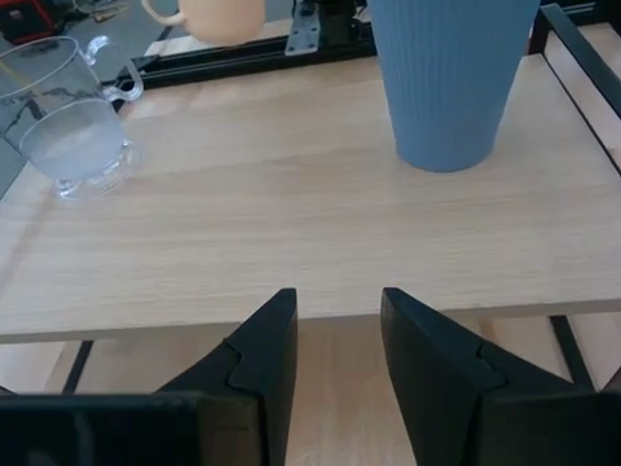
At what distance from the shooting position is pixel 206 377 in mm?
62

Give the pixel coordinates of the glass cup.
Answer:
(58, 117)

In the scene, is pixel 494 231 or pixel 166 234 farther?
pixel 166 234

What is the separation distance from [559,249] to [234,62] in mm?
595

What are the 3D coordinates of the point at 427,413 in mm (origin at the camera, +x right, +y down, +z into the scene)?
(22, 33, 77)

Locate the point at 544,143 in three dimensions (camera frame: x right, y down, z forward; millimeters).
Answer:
(133, -51, 240)

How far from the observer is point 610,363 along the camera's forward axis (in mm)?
293

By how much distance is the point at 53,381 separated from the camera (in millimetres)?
366

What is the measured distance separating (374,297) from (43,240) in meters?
0.219

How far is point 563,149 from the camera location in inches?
9.18

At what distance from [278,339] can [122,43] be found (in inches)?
138.92

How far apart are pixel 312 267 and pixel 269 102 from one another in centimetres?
16.3

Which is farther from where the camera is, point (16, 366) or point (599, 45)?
point (599, 45)

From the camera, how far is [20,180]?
0.320m

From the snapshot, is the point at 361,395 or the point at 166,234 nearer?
the point at 166,234

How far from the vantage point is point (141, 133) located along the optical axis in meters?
0.329

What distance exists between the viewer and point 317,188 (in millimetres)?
252

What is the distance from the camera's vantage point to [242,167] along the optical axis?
278 millimetres
